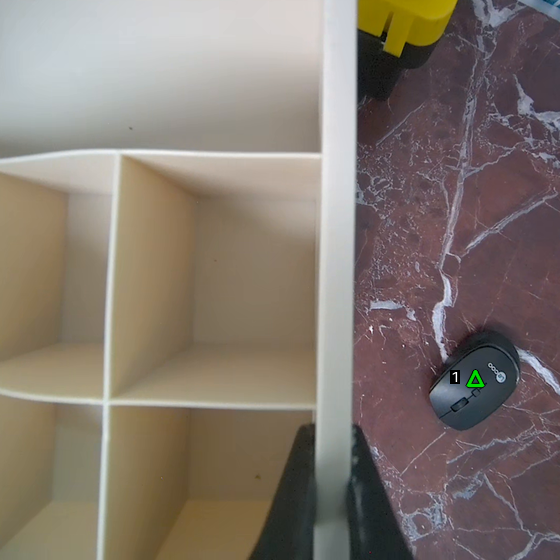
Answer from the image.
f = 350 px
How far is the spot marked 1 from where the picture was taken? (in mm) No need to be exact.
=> 336mm
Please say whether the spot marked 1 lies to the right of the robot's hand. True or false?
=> True
